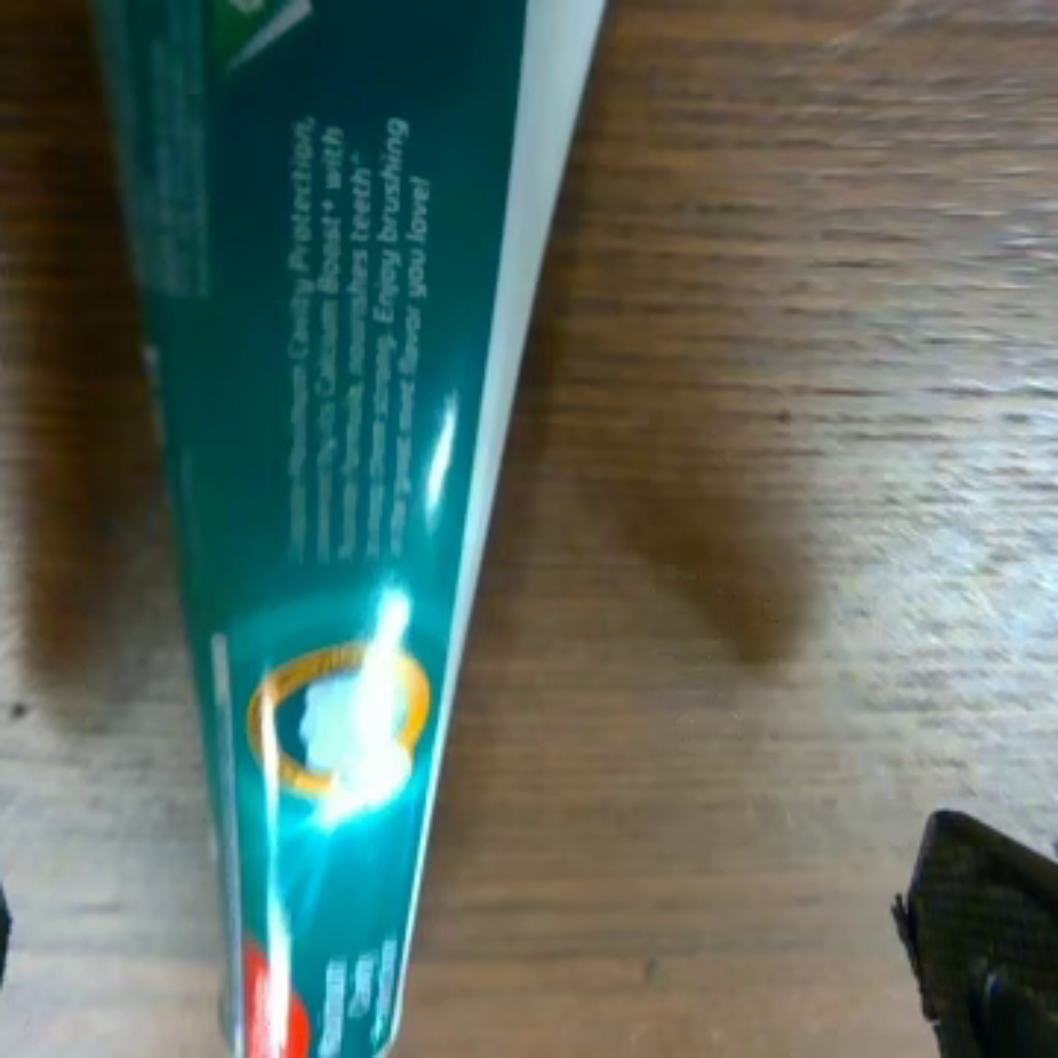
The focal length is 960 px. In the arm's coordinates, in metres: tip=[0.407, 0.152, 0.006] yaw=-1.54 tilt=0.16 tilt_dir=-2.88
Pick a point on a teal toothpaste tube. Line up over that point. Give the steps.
Teal toothpaste tube: at (315, 442)
Going straight down, the gripper lands at: (449, 751)
Gap right in the image ≈ -0.009 m
Gap up in the image ≈ 0.050 m
Image right, in the arm's axes = (cos(yaw), sin(yaw)) = (cos(-1.54), sin(-1.54)) = (0.031, -1.000)
Image up, in the arm's axes = (-sin(yaw), cos(yaw)) = (1.000, 0.031)
Move = gap right * image right + gap up * image up = -0.009 * (0.031, -1.000) + 0.050 * (1.000, 0.031) = (0.050, 0.011) m
Target = tip + move = (0.407, 0.152) + (0.050, 0.011) = (0.457, 0.163) m
Length of the move = sqrt(0.050^2 + 0.011^2) = 0.051 m
Lined up before moving (within 0.02 m)? 0.051 >= 0.02, so no
